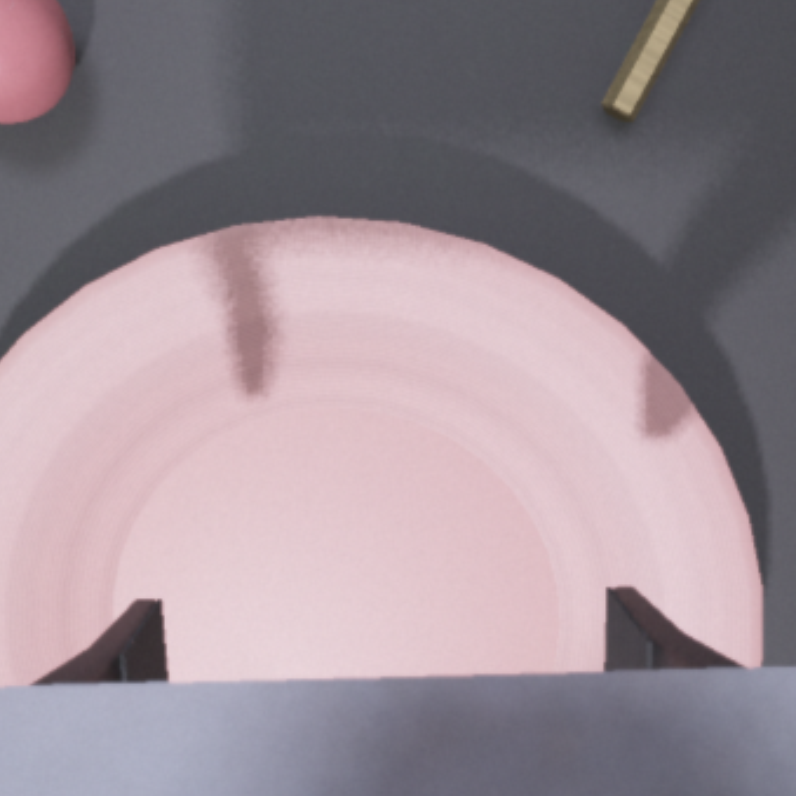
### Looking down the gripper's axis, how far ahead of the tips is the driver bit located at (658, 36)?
Roughly 6.0 centimeters ahead of the tips.

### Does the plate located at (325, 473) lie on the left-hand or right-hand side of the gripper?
left

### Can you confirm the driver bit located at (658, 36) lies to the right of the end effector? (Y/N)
Y

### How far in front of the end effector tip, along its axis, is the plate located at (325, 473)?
Still 6.6 centimeters.

